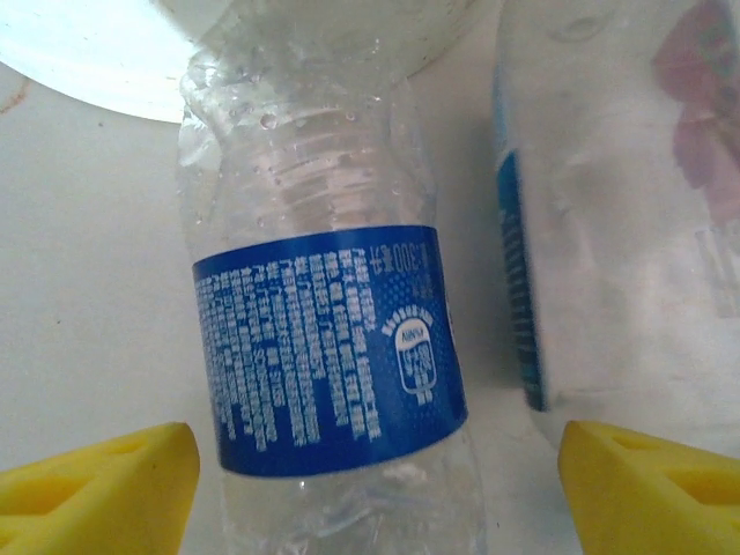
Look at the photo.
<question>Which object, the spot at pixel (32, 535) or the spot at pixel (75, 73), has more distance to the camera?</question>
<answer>the spot at pixel (75, 73)</answer>
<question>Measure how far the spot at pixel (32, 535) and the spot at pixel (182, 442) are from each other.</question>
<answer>3.3 cm</answer>
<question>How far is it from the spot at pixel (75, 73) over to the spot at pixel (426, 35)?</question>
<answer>9.8 cm</answer>
